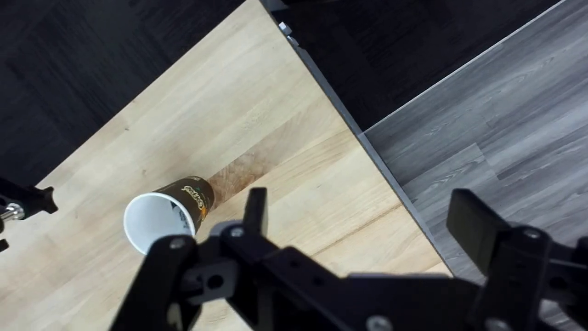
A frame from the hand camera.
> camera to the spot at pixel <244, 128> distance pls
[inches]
~18.5 in
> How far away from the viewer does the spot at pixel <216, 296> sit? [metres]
~0.115 m
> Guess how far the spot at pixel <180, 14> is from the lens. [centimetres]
~128.5 cm
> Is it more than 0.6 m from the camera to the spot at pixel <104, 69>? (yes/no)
yes
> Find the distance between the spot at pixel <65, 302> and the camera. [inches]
~23.6 in
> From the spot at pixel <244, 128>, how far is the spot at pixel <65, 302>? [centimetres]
~46.6 cm
